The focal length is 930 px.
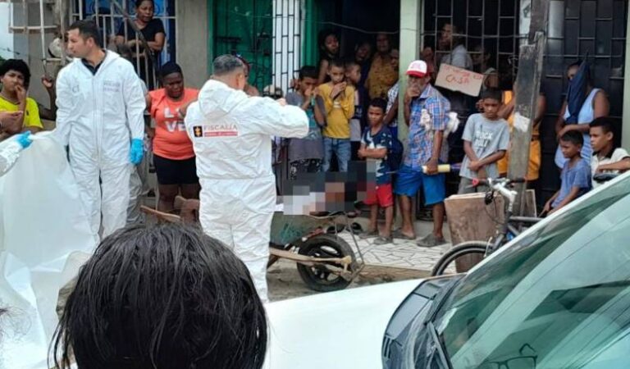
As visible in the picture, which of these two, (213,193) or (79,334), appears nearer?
(79,334)

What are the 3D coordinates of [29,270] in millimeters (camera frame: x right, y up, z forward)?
(-1740, -523, 5648)

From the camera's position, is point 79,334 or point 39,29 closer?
point 79,334

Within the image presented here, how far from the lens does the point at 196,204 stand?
7.29 metres

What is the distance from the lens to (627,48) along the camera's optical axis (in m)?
7.62

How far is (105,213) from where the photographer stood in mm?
7684

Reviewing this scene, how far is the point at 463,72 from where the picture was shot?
8477 millimetres

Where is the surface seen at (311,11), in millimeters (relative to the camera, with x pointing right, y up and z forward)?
(-36, 1707, 9148)

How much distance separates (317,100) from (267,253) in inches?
98.2

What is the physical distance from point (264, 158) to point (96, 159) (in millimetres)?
1947

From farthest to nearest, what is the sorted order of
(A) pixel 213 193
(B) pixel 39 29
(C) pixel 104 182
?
1. (B) pixel 39 29
2. (C) pixel 104 182
3. (A) pixel 213 193

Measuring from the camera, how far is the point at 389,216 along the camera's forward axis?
28.0ft

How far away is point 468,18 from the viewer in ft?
28.2

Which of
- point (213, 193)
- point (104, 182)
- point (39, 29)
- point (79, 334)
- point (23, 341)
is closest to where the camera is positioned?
point (79, 334)

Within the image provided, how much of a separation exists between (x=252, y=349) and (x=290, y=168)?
23.3ft

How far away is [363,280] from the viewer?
24.7 feet

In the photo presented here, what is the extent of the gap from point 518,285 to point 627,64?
5445 mm

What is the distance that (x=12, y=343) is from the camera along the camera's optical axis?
509cm

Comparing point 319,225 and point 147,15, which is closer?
point 319,225

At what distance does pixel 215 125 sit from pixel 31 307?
5.45ft

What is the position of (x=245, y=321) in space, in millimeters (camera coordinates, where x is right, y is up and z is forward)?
(-113, -222, 1504)

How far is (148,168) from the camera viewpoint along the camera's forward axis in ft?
29.4

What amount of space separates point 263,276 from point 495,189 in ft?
5.52
